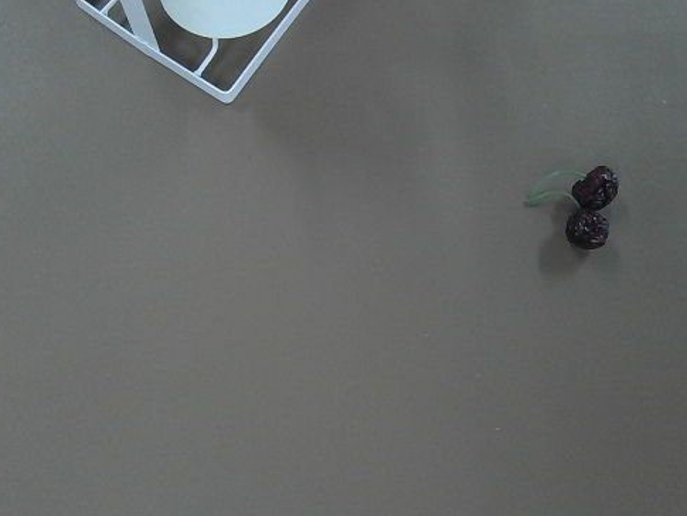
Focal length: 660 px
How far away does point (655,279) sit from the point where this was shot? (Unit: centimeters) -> 43.4
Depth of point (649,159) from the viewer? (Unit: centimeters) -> 45.3
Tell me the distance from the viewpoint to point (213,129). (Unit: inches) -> 17.0
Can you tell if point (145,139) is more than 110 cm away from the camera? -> nope
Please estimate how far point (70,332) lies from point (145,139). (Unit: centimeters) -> 13.3
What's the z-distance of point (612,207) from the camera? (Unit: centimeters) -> 44.3
